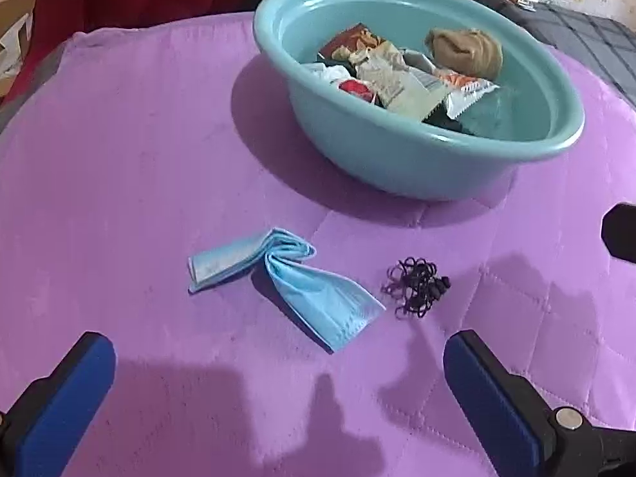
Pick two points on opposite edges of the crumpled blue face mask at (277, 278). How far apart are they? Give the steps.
True span ≈ 10.3 cm
Edges: (209, 249), (374, 319)
Span in pixels = √((374 - 209)² + (319 - 249)²) = 179 px
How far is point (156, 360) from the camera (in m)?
0.21
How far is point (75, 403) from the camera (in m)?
0.08
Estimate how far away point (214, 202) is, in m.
0.28
